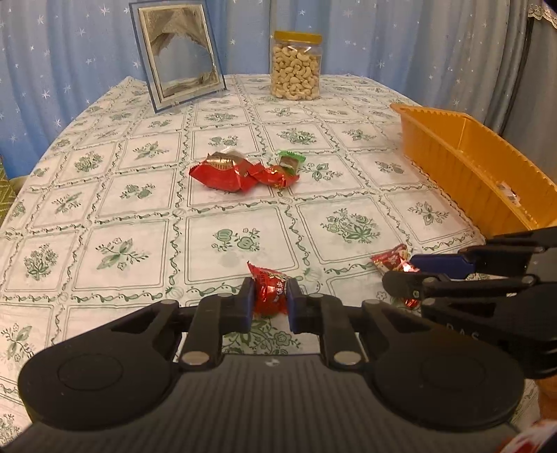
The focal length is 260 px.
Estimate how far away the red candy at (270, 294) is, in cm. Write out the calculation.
Actual size ≈ 2.8 cm
Endpoints: (267, 268), (273, 315)
Size in pixels = sqrt((273 - 267)^2 + (315 - 268)^2) = 47 px
Distance from the camera = focal length * actual size / size in pixels = 260 * 2.8 / 47 = 15.5 cm
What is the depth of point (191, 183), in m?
0.264
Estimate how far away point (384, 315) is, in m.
0.080
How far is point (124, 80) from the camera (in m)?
0.573
